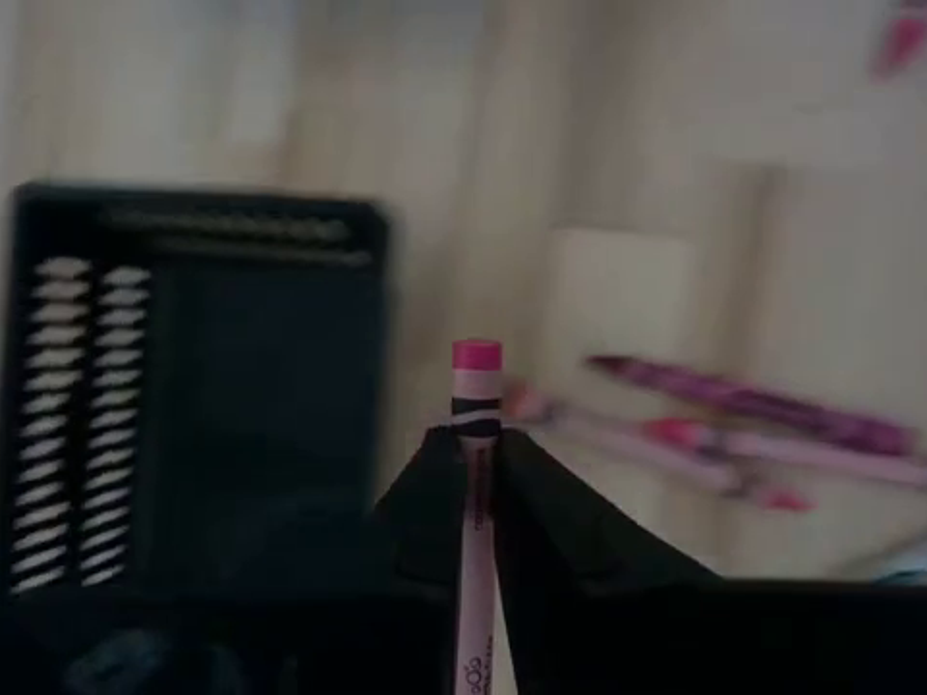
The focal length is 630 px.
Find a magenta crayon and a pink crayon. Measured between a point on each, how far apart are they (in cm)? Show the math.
Magenta crayon: pixel (852, 431), depth ≈ 17.9 cm
Pink crayon: pixel (926, 473), depth ≈ 17.6 cm
Gap across the image ≈ 2.2 cm
Depth gap = 17.9 - 17.6 = 0.3 cm
Total distance = √(gap across the image² + depth gap²) = √(2.2² + 0.3²) = 2.2 cm
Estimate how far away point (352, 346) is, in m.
0.209
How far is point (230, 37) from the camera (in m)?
0.219
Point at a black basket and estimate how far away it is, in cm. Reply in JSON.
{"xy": [199, 300], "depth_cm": 21.9}
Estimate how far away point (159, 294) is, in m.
0.220
